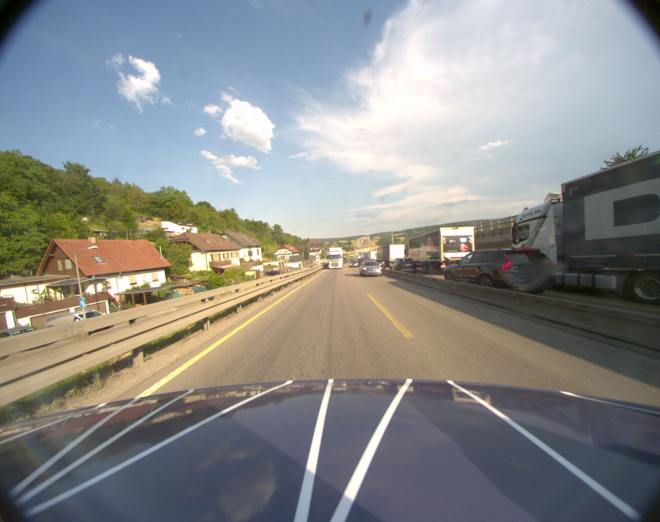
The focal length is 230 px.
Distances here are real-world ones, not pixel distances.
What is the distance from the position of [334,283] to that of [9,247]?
127ft

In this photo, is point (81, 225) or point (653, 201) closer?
point (653, 201)

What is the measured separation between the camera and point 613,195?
6973 millimetres

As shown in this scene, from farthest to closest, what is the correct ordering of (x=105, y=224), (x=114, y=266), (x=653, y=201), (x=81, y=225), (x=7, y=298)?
1. (x=105, y=224)
2. (x=81, y=225)
3. (x=114, y=266)
4. (x=7, y=298)
5. (x=653, y=201)

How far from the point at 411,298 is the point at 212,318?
719 centimetres

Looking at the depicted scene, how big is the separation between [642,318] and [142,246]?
4711 cm

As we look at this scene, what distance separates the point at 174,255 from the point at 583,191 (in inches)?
1873

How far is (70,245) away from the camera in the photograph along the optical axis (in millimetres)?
27713

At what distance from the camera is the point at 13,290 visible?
23.7 metres

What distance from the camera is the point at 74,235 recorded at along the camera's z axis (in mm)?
33540

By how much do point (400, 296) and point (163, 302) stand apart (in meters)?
32.7

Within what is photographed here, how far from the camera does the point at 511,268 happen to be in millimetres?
7524

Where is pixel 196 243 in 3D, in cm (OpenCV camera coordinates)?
(-2488, -363, 4269)

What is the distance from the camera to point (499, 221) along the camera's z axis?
22.3 meters

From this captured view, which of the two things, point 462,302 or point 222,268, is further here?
point 222,268

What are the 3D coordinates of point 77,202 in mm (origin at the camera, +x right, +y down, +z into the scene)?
(-66611, -16002, 60861)

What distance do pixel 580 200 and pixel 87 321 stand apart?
32.3 m

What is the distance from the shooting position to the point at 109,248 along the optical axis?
31.0m

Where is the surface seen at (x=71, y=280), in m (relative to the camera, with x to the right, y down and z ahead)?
(-30.58, 1.99, 27.28)

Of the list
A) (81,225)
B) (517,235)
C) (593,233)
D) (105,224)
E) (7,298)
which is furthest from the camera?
(105,224)

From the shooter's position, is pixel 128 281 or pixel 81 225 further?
pixel 81 225

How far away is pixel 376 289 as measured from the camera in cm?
1247

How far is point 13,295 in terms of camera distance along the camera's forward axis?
2367 centimetres
